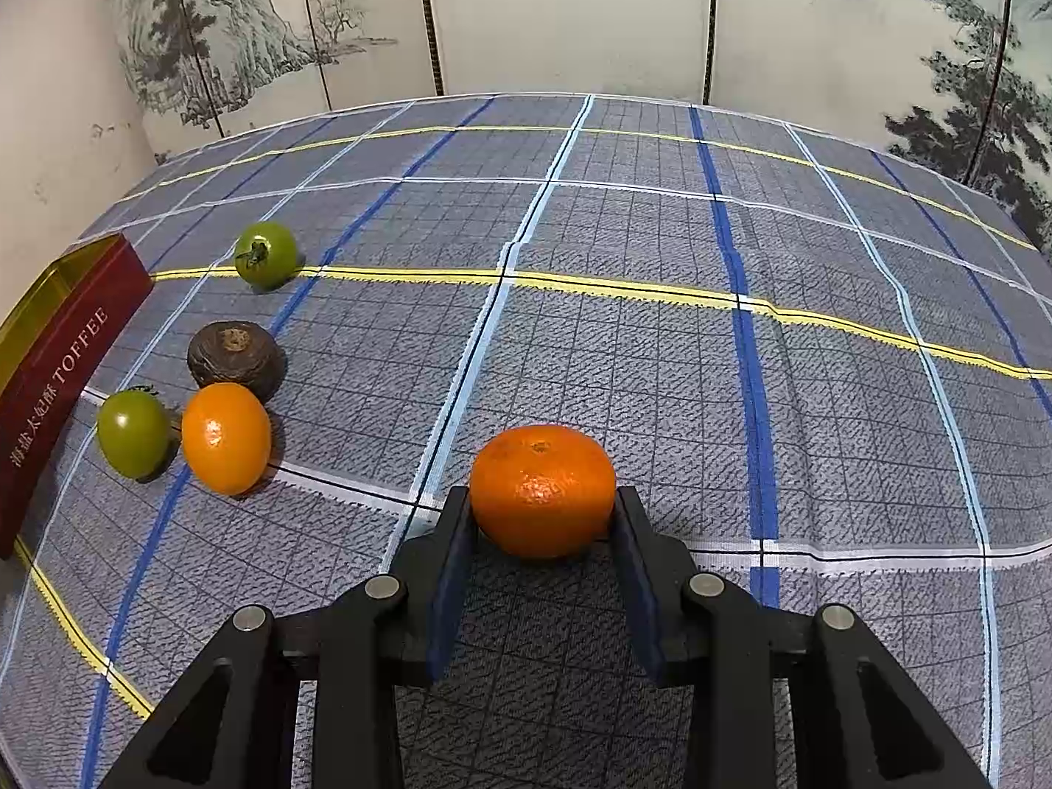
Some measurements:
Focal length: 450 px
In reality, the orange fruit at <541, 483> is 0.035 meters wide.
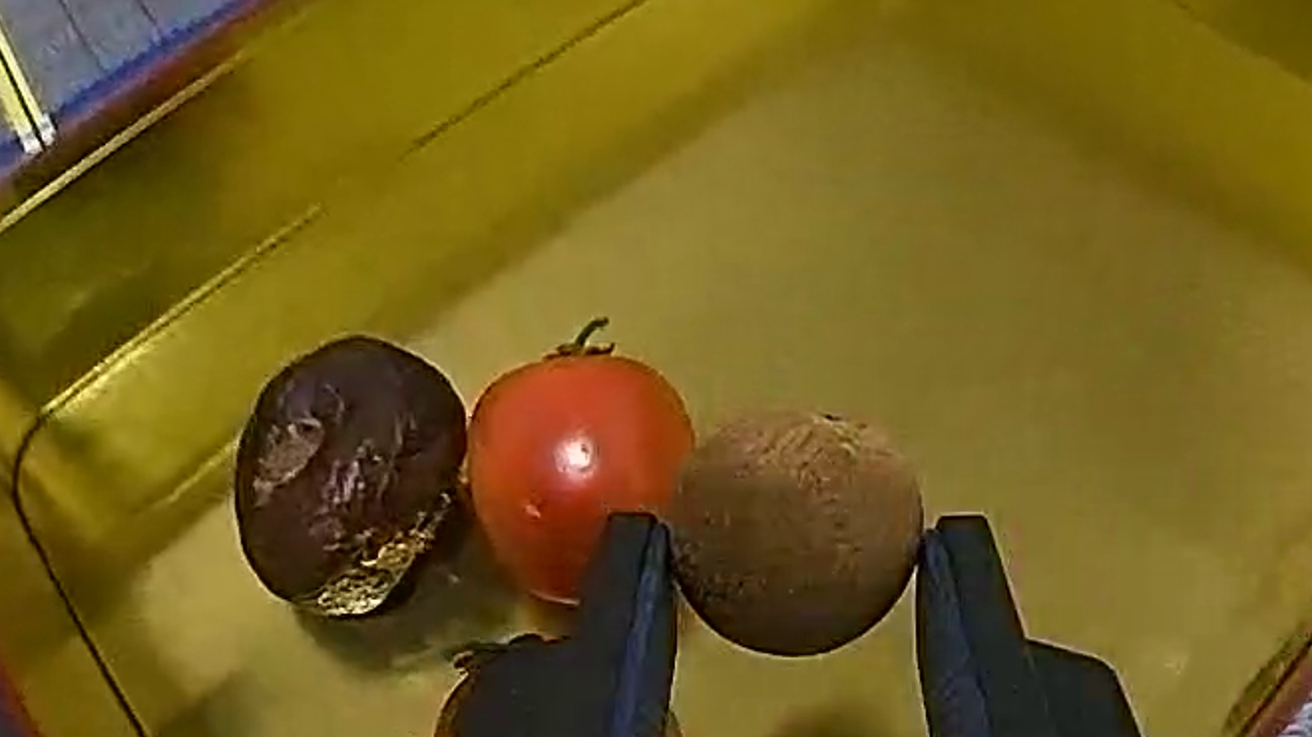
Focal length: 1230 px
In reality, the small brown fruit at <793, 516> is 0.024 meters wide.
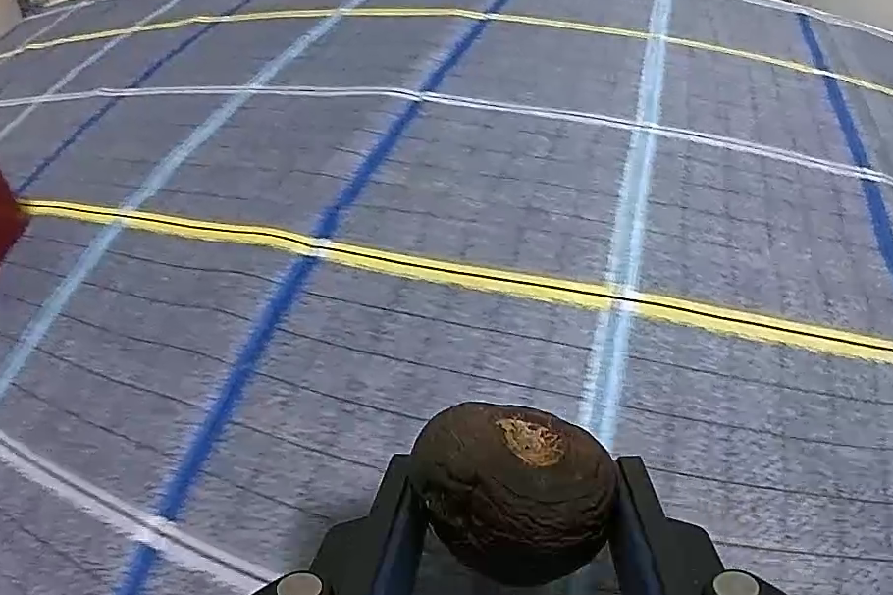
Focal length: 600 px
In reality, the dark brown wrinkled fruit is 0.037 meters wide.
